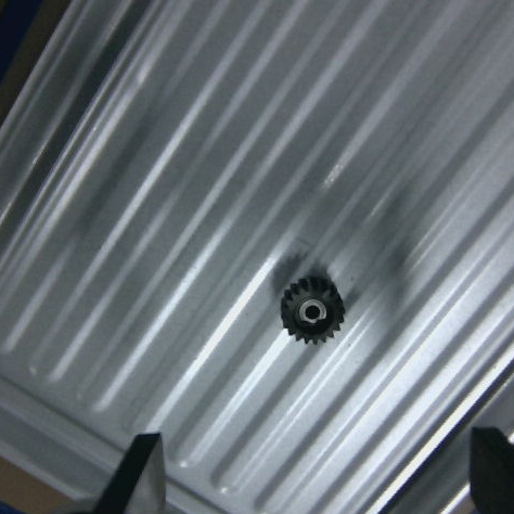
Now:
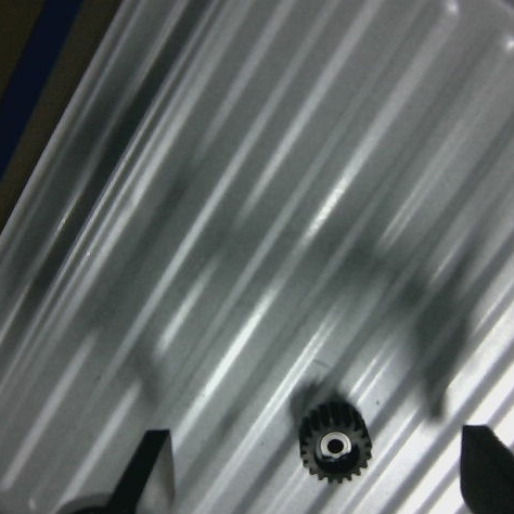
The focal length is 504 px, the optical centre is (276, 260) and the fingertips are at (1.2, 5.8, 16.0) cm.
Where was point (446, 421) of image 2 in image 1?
[407, 303]
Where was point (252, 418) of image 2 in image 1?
[238, 290]
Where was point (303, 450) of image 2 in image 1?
[284, 314]
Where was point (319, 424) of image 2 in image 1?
[300, 290]
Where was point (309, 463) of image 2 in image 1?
[289, 326]
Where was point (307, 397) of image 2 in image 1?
[289, 271]
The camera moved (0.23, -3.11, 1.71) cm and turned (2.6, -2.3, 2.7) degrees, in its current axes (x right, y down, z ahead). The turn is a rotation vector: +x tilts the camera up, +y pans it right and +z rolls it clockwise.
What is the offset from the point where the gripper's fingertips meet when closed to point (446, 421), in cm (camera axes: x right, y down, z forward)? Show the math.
Same point in image 1: (407, 303)
Lens distortion: small
Corrected for the turn = (407, 303) rotated by (-2.6, 2.3, -2.7) degrees = (432, 320)
Parallax in y = 320 − 421 = -101 px
Pixels from centre = 320 − 260 = 60 px
Depth = (focal length × move down − pixels from centre × move ahead) ÷ parallax = (504 × (-3.11) − 60 × 1.71) ÷ (-101) = (-1567.44 − 102.6) ÷ (-101) = -1670.04 ÷ (-101) = 16.5 cm
Right of the camera = (x − centre x) × depth ÷ focal length = (446 − 276) × 16.5 ÷ 504 = 5.6 cm
Down from the camera = (y − centre y) × depth ÷ focal length = (421 − 260) × 16.5 ÷ 504 = 5.3 cm
From the fingertips = (right, down, depth) − fingertips = (5.6, 5.3, 16.5) − (1.2, 5.8, 16.0) = (4.4, -0.5, 0.5) cm
Would closing now pinch that exact spot? maybe
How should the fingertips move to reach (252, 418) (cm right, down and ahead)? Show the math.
Same point in image 1: (238, 290)
Lens distortion: small
Corrected for the turn = (238, 290) rotated by (-2.6, 2.3, -2.7) degrees = (260, 314)
Parallax in y = 314 − 418 = -104 px
Pixels from centre = 314 − 260 = 54 px
Depth = (focal length × move down − pixels from centre × move ahead) ÷ parallax = (504 × (-3.11) − 54 × 1.71) ÷ (-104) = (-1567.44 − 92.34) ÷ (-104) = -1659.78 ÷ (-104) = 16.0 cm
Right of the camera = (x − centre x) × depth ÷ focal length = (252 − 276) × 16.0 ÷ 504 = -0.8 cm
Down from the camera = (y − centre y) × depth ÷ focal length = (418 − 260) × 16.0 ÷ 504 = 5.0 cm
From the fingertips = (right, down, depth) − fingertips = (-0.8, 5.0, 16.0) − (1.2, 5.8, 16.0) = (-2.0, -0.8, 0.0) cm
Would closing now pinch that exact spot? yes
